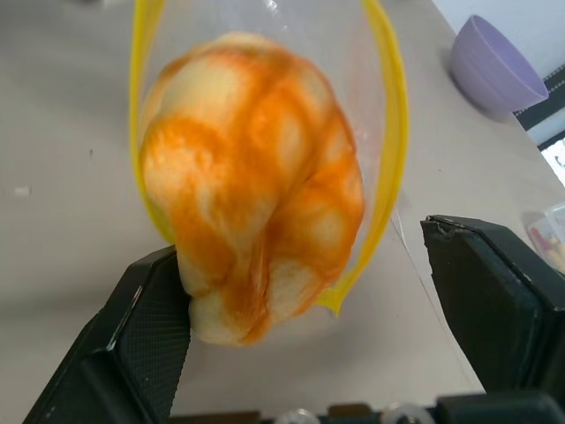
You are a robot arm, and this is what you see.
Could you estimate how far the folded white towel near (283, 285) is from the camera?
I can't see the folded white towel here.
